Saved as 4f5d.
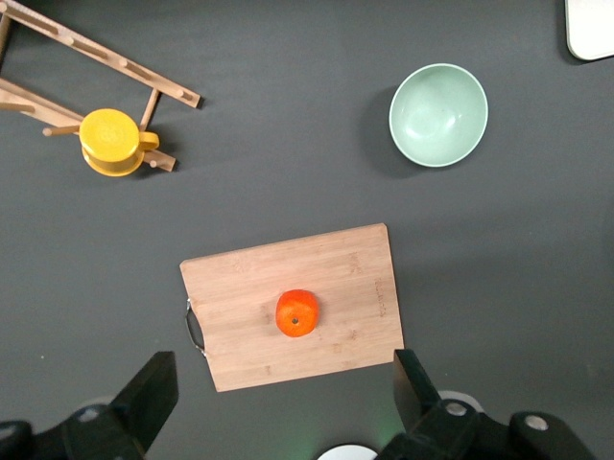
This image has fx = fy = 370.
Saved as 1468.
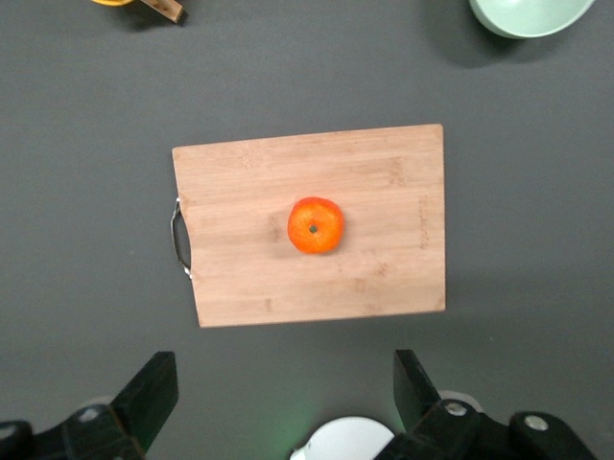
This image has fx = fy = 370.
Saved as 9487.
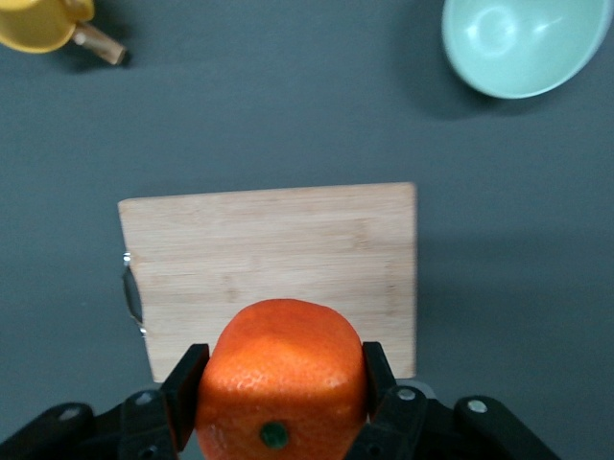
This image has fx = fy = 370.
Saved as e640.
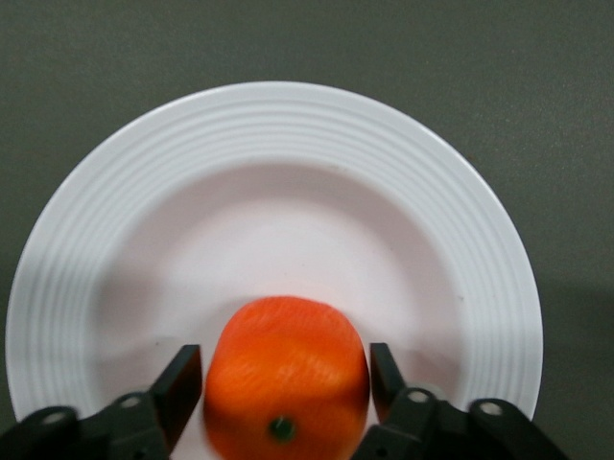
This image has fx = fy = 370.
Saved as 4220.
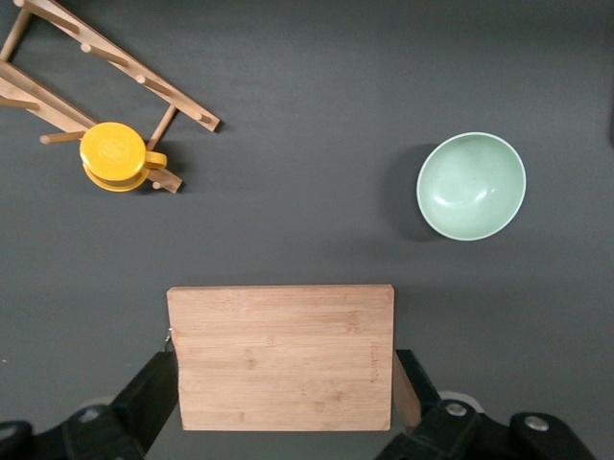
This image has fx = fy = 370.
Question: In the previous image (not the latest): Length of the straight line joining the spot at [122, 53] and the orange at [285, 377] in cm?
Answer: 16.9 cm.

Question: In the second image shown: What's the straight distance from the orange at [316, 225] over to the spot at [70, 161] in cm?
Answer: 33.1 cm.

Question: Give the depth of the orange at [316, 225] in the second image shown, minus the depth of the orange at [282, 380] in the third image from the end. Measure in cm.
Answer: 28.8 cm.

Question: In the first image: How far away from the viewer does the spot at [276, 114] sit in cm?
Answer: 55.0 cm.

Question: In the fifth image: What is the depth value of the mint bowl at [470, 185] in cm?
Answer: 49.9 cm.

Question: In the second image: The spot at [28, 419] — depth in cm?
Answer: 54.8 cm.

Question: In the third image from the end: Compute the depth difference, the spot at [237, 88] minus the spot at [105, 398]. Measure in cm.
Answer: -10.8 cm.

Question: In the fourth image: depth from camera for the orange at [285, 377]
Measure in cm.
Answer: 12.5 cm.

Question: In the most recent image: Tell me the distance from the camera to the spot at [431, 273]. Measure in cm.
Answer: 54.0 cm.

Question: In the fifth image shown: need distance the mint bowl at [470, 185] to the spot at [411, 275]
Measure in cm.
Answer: 15.0 cm.

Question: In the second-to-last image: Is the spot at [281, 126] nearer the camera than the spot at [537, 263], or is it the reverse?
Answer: The spot at [281, 126].

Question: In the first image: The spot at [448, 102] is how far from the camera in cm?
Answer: 52.9 cm.

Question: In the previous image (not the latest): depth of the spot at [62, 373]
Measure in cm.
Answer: 15.6 cm.

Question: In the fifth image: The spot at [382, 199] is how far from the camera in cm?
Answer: 52.1 cm.

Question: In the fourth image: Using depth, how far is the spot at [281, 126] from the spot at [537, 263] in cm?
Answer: 14.3 cm.

